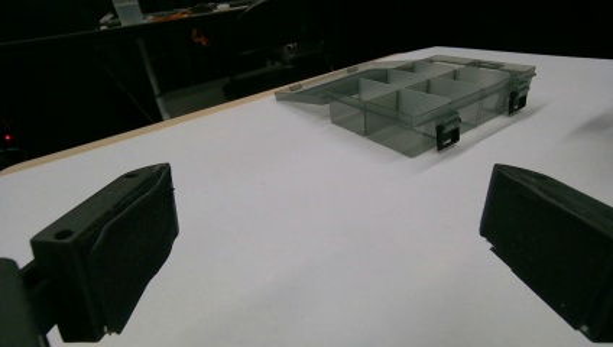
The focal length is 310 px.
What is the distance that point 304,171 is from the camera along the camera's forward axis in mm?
294

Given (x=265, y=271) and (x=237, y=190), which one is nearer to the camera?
(x=265, y=271)

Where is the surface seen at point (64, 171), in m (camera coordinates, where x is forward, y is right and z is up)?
(0.350, -0.273, 0.003)

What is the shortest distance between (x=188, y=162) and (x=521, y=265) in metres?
0.316

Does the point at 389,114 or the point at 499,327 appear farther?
the point at 389,114

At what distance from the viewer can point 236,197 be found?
269 millimetres

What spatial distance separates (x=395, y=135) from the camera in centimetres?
30.4

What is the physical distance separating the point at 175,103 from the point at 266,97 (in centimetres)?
126.2

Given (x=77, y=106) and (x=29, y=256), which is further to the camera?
(x=77, y=106)

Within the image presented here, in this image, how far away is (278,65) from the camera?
4.367 ft

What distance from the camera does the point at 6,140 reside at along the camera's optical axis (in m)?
1.347

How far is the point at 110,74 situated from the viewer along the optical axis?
4.575ft

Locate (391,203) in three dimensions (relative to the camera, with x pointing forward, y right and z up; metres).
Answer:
(0.239, 0.064, -0.022)

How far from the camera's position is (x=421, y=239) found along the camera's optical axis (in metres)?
0.204

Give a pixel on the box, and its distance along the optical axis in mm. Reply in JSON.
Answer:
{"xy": [419, 101], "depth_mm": 317}

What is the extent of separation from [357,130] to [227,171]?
14.7cm

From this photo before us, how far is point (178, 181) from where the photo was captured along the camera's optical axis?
0.999 ft
